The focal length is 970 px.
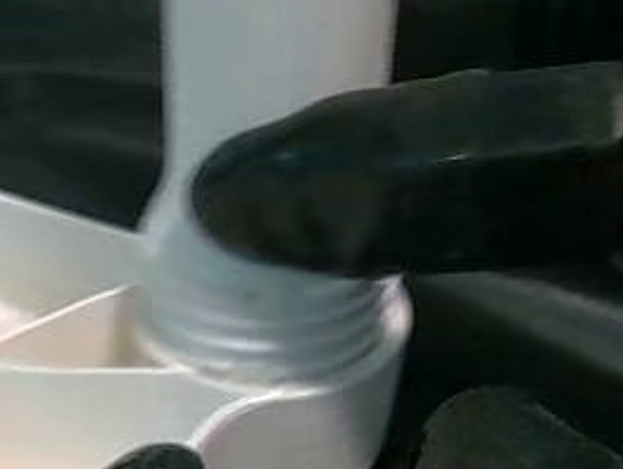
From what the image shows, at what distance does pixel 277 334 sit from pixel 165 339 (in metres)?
0.020

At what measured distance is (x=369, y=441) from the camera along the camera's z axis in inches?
7.05

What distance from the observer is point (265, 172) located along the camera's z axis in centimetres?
14.5

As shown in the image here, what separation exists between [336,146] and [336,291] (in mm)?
32

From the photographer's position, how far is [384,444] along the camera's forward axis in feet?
0.623

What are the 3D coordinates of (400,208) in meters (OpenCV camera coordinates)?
(0.012, -0.003, 0.137)

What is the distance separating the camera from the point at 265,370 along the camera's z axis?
16.3 cm

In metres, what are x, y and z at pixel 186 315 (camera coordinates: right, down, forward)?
(-0.022, 0.014, 0.166)

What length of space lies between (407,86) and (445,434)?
6.2 centimetres

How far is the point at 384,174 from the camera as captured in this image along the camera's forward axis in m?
0.136

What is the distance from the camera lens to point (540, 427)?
8.6cm

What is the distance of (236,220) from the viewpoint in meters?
0.153

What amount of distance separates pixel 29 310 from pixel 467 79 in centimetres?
11.1

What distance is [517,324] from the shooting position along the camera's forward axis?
0.214 m

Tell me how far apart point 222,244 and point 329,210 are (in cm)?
2.4

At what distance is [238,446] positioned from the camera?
159 millimetres

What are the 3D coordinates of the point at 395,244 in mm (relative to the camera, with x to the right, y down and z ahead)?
(12, 2, 141)

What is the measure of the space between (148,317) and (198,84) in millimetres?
43
